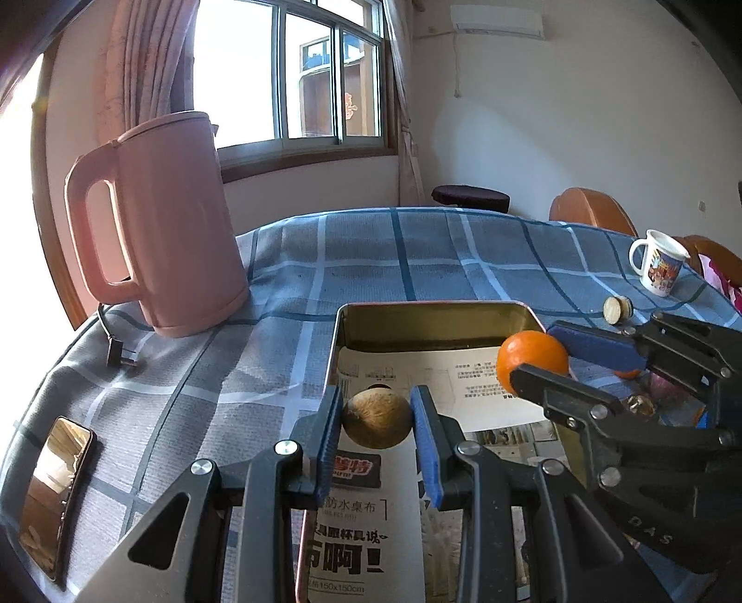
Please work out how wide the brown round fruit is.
Around 1.1 in, I'd say.
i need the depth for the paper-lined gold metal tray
I'd estimate 8.6 in.
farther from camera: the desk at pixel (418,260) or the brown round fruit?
The more distant is the desk.
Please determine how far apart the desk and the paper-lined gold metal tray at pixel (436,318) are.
About 6.0 in apart.
